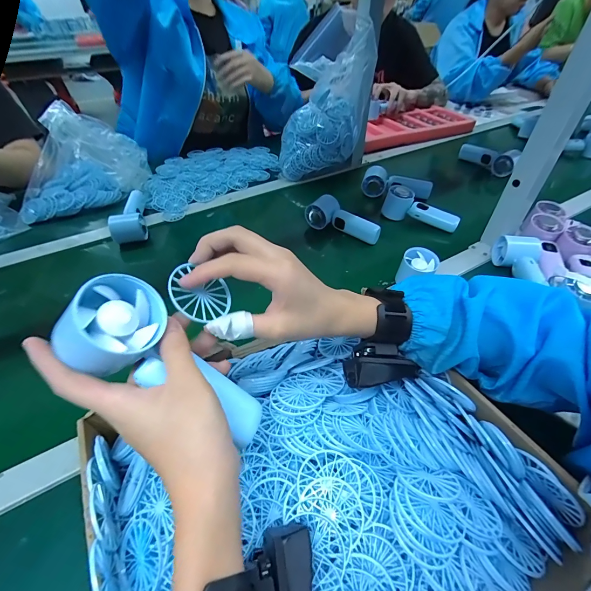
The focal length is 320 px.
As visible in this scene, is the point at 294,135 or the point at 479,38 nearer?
the point at 294,135

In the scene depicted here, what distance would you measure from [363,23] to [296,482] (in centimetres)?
78.0

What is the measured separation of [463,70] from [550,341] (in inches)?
56.86

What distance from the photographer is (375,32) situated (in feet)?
2.03

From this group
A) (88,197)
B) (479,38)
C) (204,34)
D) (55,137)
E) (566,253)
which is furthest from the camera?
(479,38)

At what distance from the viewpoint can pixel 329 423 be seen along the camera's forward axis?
0.30 metres

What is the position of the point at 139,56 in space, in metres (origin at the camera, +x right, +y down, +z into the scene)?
(-0.354, -0.542, 0.726)

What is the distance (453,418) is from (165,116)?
0.93m

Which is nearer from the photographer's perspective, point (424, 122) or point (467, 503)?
point (467, 503)

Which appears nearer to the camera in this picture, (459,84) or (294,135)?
(294,135)

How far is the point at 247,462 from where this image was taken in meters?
0.28

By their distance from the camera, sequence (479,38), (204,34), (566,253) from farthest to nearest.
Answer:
1. (479,38)
2. (204,34)
3. (566,253)

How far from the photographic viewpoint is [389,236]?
2.401ft

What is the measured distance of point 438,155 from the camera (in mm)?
1040

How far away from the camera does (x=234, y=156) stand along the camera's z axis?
0.90 metres

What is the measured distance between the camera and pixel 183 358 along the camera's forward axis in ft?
0.69

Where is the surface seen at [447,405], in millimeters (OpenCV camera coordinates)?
(152, 110, 319)

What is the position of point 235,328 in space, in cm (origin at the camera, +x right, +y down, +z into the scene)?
(-4.5, 2.5, 24.4)

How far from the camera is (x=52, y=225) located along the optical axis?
696 millimetres

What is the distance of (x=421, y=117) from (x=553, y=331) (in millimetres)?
1081

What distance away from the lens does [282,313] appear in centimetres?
25.0

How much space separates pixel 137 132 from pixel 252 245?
867 millimetres

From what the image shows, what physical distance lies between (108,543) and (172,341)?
0.553 ft
